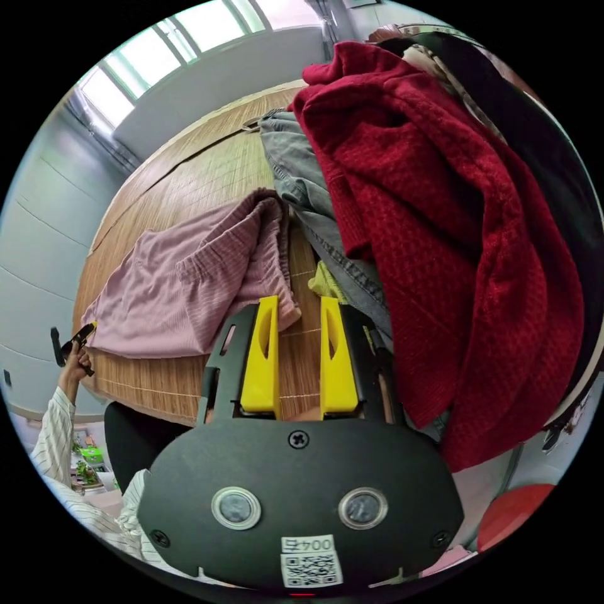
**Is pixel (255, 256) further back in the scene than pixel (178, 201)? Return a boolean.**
False

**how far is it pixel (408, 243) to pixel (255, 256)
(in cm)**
23.2

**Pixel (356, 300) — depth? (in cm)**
21.1

